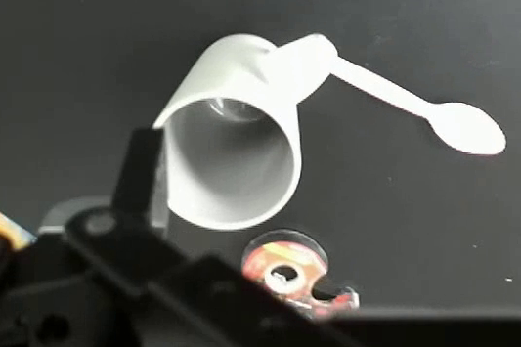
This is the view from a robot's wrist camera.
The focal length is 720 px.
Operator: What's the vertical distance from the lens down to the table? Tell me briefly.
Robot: It's 46.9 centimetres up.
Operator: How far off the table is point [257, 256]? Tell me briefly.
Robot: It's 1.7 centimetres up.
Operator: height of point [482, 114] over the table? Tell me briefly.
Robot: It's 0.0 centimetres up.
